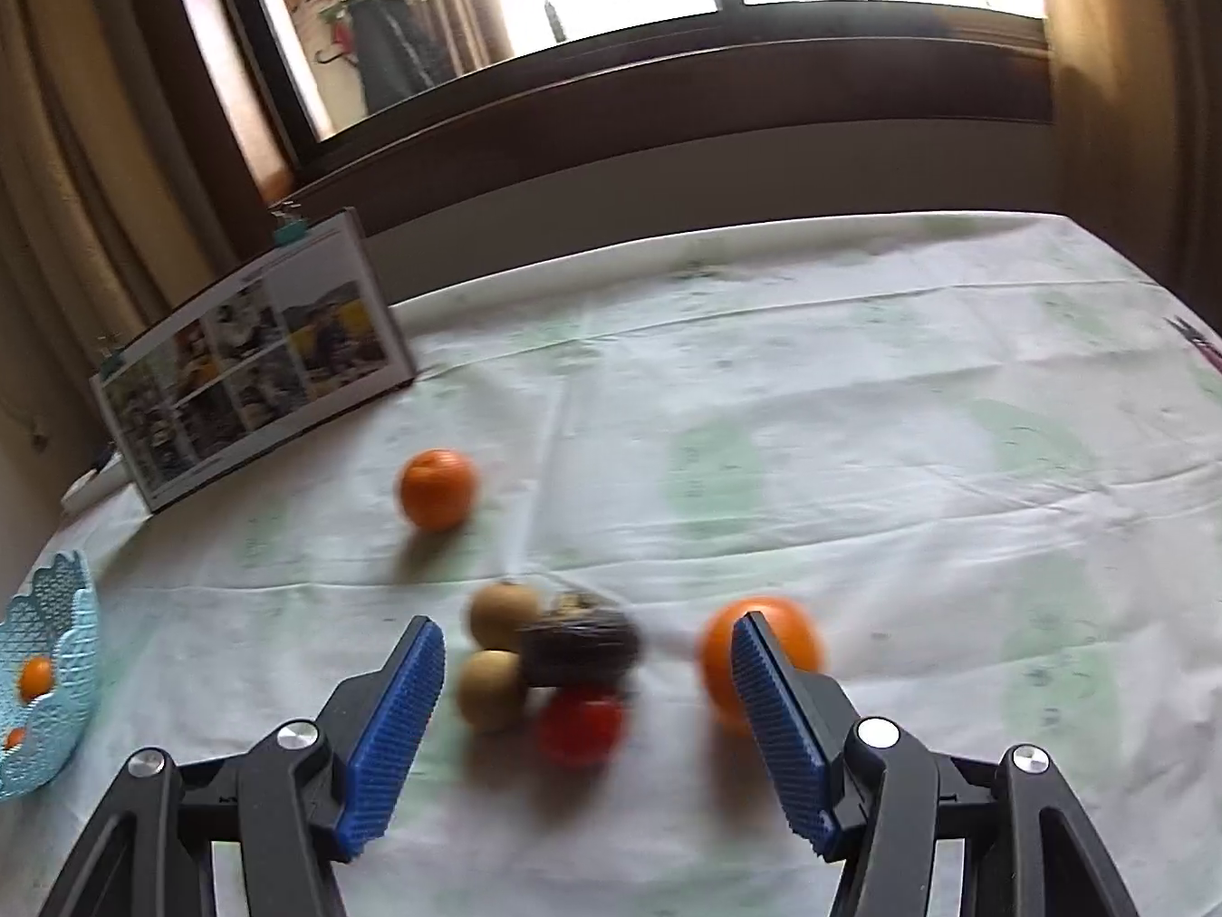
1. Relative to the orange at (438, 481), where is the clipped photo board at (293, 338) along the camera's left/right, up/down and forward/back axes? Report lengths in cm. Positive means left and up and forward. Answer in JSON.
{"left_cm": 15.6, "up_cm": 10.9, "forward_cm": 12.3}
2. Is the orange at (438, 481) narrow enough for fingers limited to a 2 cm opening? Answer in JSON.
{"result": false}
